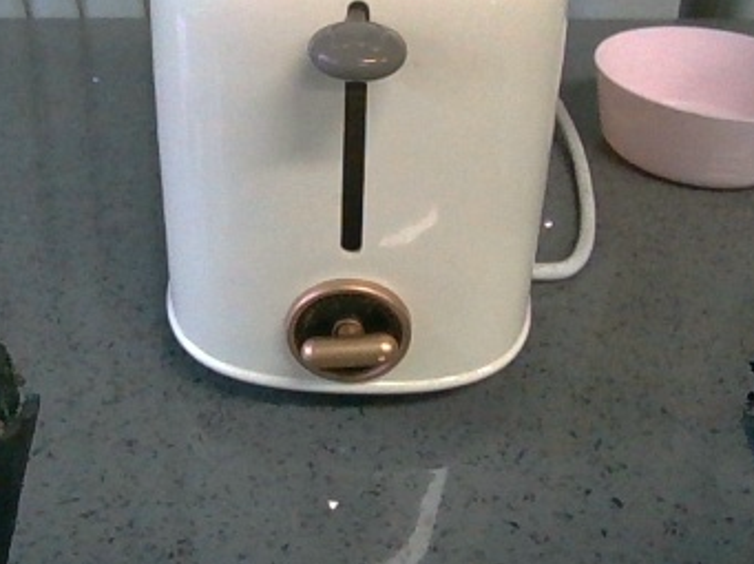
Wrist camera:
**Question:** Would the tool's pointing direction hit within 3 cm of the cream toaster @ (352, 136)? Yes or no?
**Answer:** no

**Question:** How much more must the gripper move forward for its fingers to be level with the cream toaster @ (352, 136)? No need to be exact.
**Answer:** ~14 cm

